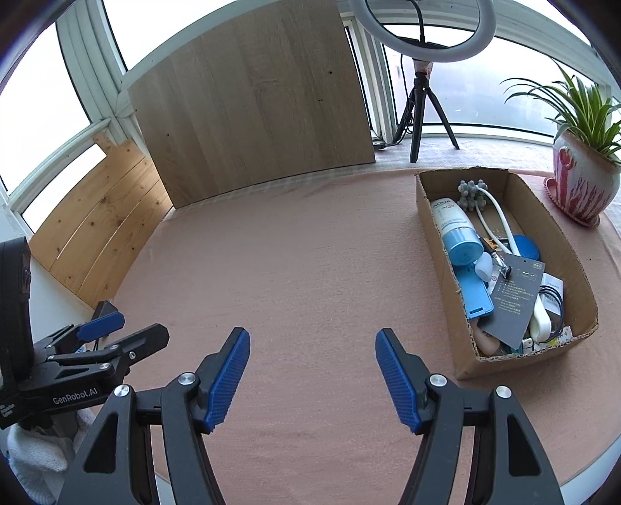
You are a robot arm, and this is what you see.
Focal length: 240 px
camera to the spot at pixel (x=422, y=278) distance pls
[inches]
10.0 inches.
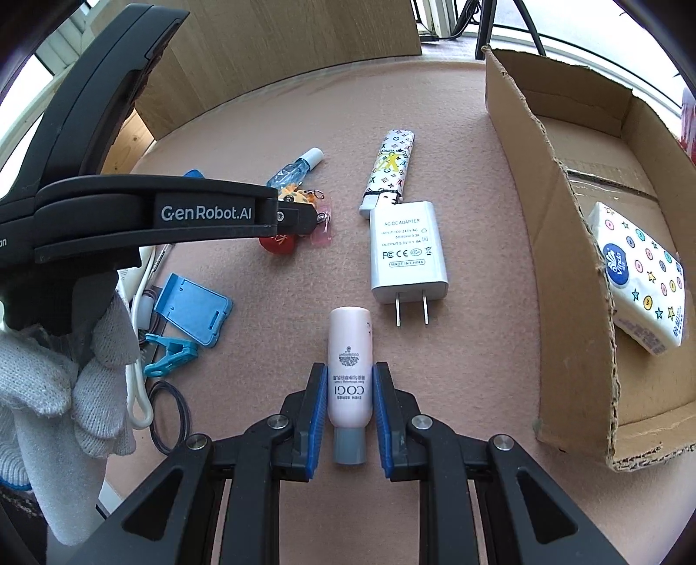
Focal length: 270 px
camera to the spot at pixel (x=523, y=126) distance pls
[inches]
3.5 inches.
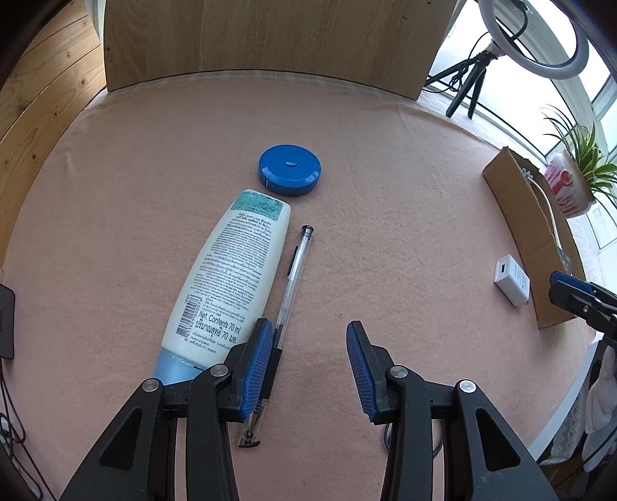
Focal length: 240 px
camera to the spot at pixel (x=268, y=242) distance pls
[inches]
5.2 inches.
